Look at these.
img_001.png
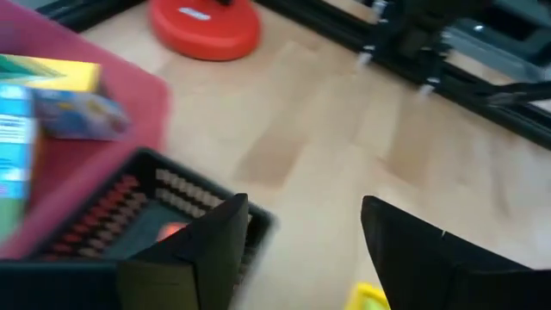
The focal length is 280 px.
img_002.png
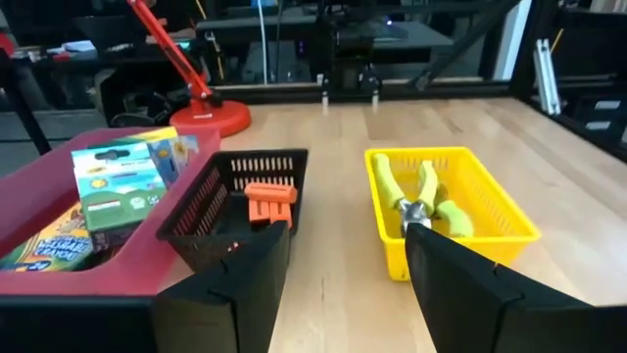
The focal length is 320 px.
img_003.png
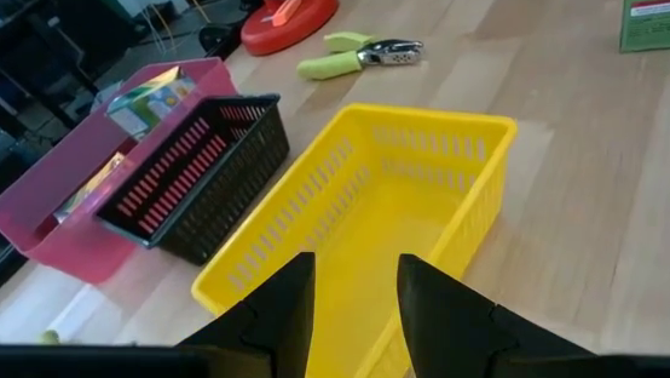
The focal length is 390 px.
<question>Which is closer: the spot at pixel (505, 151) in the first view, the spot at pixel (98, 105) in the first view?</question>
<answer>Comparing how far the spot at pixel (505, 151) in the first view and the spot at pixel (98, 105) in the first view are from the camera, the nearer is the spot at pixel (98, 105) in the first view.</answer>
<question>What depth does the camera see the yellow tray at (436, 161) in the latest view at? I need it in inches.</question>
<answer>The estimated depth of the yellow tray at (436, 161) in the latest view from the camera is 9.5 in.</answer>
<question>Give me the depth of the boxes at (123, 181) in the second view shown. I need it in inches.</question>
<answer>The camera sees the boxes at (123, 181) in the second view shown at a depth of 12.7 in.</answer>
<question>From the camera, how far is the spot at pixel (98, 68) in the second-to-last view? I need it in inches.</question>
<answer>The range from the camera to the spot at pixel (98, 68) in the second-to-last view is 80.5 in.</answer>
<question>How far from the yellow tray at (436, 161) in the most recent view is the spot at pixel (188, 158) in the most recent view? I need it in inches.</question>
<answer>The segment joining the spot at pixel (188, 158) in the most recent view and the yellow tray at (436, 161) in the most recent view has a length of 9.5 in.</answer>
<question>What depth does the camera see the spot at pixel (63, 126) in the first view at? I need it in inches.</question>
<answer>Measured from the camera, the spot at pixel (63, 126) in the first view is 8.8 in away.</answer>
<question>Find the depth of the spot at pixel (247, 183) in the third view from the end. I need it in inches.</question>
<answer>Seen from the camera, the spot at pixel (247, 183) in the third view from the end lies at a depth of 10.6 in.</answer>
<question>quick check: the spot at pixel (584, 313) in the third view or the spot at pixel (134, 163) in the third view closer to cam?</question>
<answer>Of the spot at pixel (584, 313) in the third view and the spot at pixel (134, 163) in the third view, the lower depth value goes to the spot at pixel (584, 313) in the third view.</answer>
